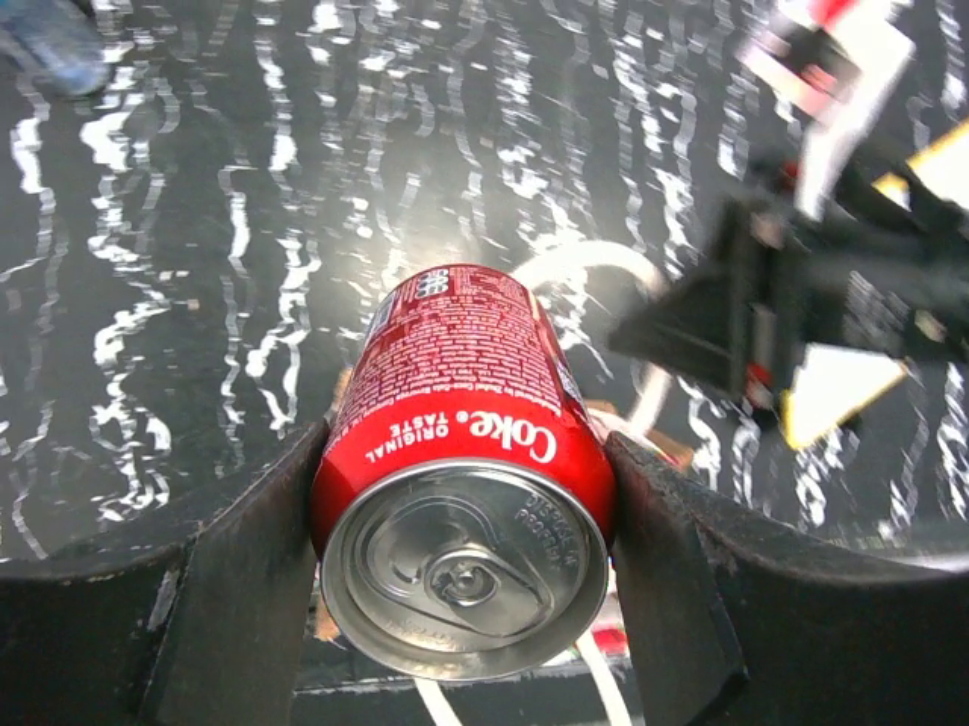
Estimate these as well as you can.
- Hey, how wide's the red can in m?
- About 0.059 m.
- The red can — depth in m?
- About 0.103 m.
